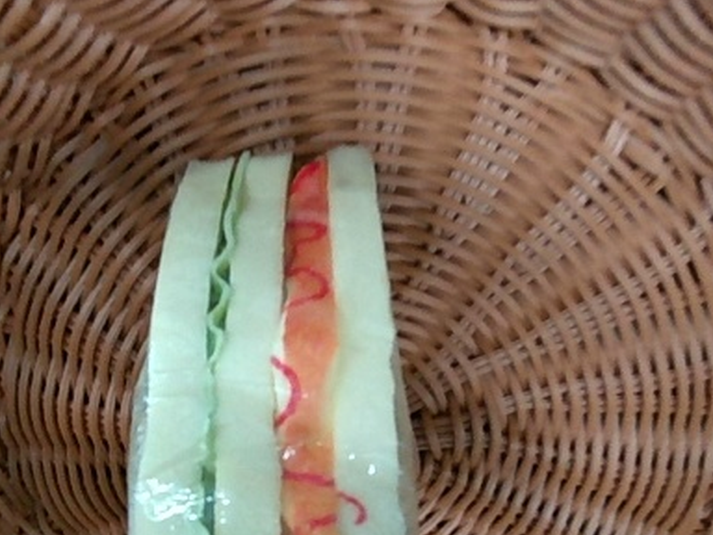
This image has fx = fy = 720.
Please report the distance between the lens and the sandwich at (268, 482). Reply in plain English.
The range from the camera to the sandwich at (268, 482) is 13.0 cm.
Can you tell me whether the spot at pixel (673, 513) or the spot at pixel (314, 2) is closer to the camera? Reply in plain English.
Comparing the spot at pixel (673, 513) and the spot at pixel (314, 2), the smaller distance from the camera belongs to the spot at pixel (314, 2).
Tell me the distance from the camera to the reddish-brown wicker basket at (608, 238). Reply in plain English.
The z-distance from the camera to the reddish-brown wicker basket at (608, 238) is 19.5 cm.
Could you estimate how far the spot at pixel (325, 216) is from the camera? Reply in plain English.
The spot at pixel (325, 216) lies at roughly 16.4 cm from the camera.
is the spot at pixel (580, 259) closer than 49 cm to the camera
yes
